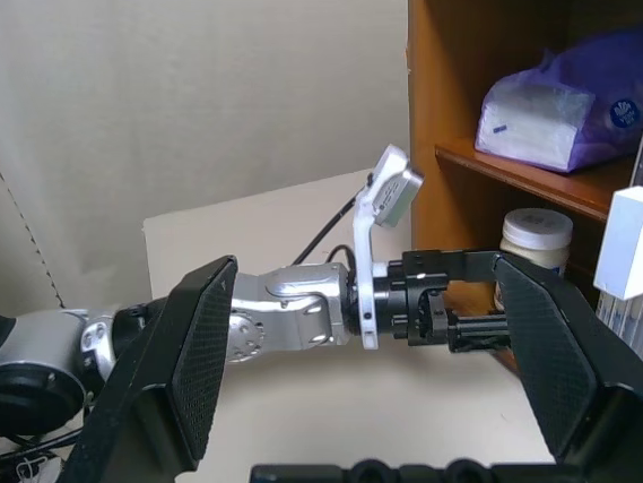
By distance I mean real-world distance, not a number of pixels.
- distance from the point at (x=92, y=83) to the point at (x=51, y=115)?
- About 9.4 cm.
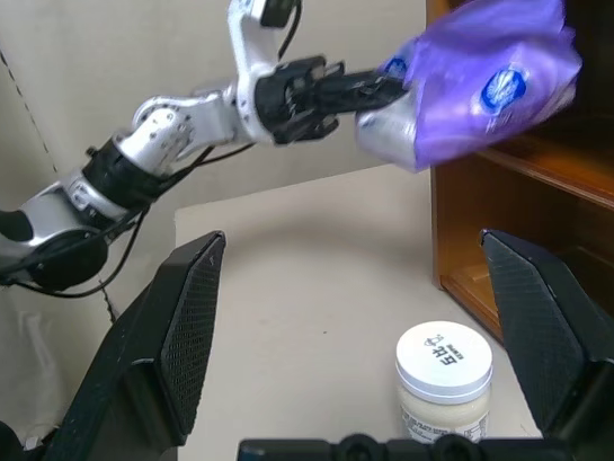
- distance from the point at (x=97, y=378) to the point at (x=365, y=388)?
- About 29.7 cm.
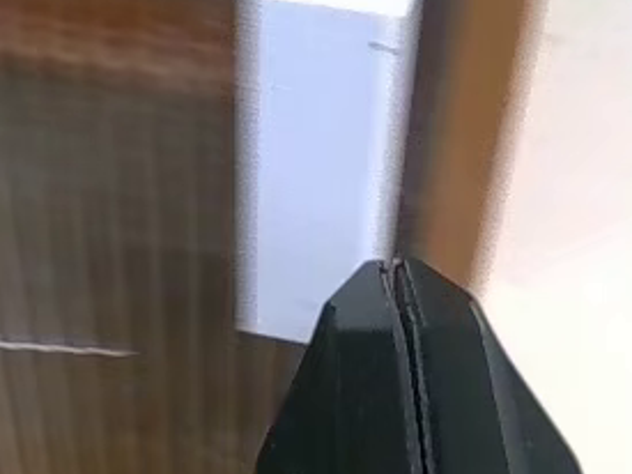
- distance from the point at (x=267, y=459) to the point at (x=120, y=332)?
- About 10.4 cm.
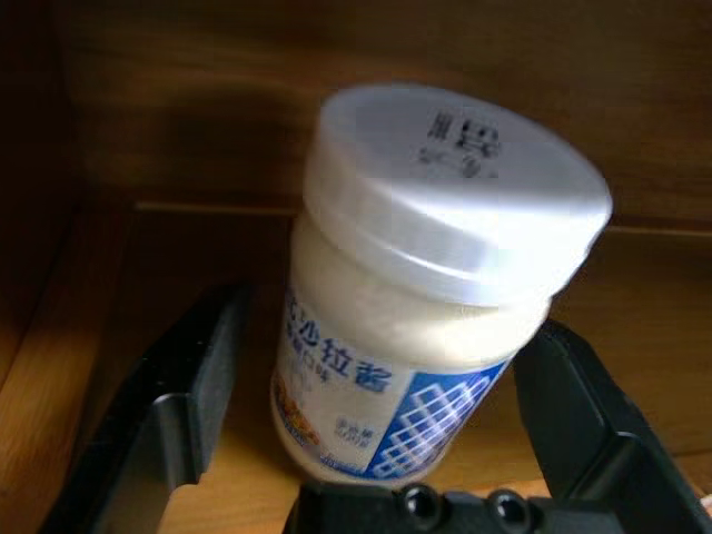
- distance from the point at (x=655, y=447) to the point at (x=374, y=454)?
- About 6.0 cm.
